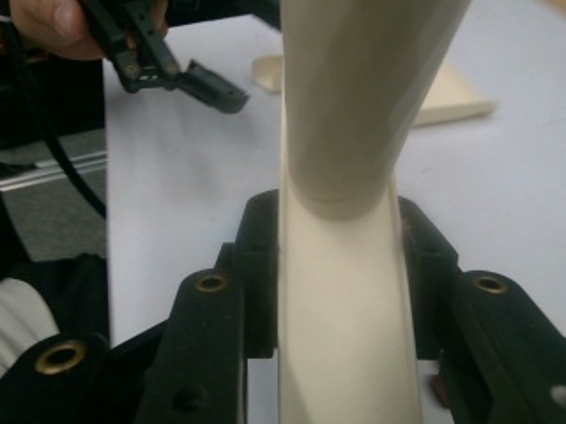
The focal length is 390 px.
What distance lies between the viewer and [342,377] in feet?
0.235

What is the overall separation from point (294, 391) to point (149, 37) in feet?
0.730

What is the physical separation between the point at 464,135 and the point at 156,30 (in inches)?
8.91

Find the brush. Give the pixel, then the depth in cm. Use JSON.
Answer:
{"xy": [338, 299], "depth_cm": 8.0}

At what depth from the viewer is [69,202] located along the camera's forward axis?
3.904 ft

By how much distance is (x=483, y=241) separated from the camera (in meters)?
0.227

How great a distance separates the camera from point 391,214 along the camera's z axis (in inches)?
3.65

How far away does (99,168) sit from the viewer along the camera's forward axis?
4.108 ft

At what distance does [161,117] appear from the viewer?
1.062ft

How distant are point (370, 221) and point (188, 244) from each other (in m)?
0.168

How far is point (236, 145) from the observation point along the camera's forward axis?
29.4 cm

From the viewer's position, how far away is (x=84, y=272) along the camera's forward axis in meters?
0.309

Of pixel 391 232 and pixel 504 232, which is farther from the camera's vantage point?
pixel 504 232

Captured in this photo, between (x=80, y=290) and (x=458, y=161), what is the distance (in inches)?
11.58

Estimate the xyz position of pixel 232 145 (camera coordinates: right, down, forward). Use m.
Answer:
(-0.038, -0.051, 0.294)

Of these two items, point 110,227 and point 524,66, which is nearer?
point 110,227

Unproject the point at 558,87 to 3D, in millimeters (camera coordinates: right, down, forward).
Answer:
(236, -107, 318)

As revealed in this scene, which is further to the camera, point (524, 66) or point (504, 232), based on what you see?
point (524, 66)
